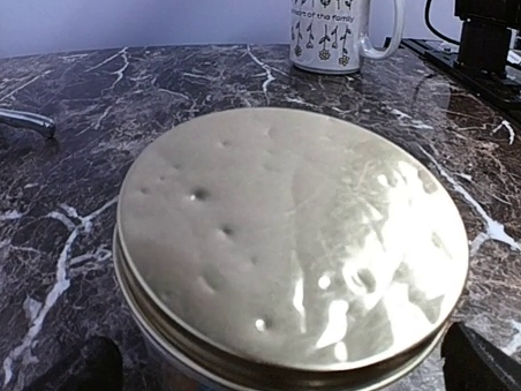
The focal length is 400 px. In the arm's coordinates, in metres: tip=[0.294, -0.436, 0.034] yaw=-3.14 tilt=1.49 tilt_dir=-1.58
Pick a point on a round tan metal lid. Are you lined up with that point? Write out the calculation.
Round tan metal lid: at (292, 238)
Going straight down, the gripper lands at: (284, 360)
Gap right in the picture ≈ -0.001 m
Gap up in the picture ≈ 0.005 m
Picture right, in the arm's axes = (cos(yaw), sin(yaw)) = (cos(-3.14), sin(-3.14)) = (-1.000, -0.002)
Picture up, in the arm's axes = (-sin(yaw), cos(yaw)) = (0.002, -1.000)
Move = gap right × picture right + gap up × picture up = -0.001 × (-1.000, -0.002) + 0.005 × (0.002, -1.000) = (0.001, -0.005) m
Target = tip + move = (0.294, -0.436) + (0.001, -0.005) = (0.295, -0.441) m
Length of the move = √(0.001² + (-0.005)²) = 0.005 m
Lined up (within 0.02 m)? 0.005 < 0.02, so yes
